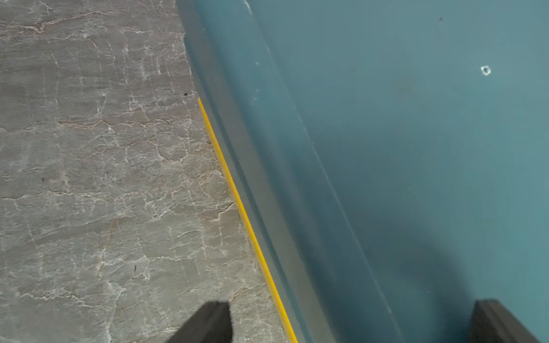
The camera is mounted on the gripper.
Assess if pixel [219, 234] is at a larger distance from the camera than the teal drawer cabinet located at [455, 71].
Yes
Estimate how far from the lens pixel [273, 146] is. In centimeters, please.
Around 9.0 centimeters
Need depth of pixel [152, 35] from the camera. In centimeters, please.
Around 34.9 centimeters
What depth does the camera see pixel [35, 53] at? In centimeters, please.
Around 33.4 centimeters
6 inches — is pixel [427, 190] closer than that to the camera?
Yes
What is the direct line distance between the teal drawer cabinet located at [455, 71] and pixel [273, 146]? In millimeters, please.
Around 78 millimeters
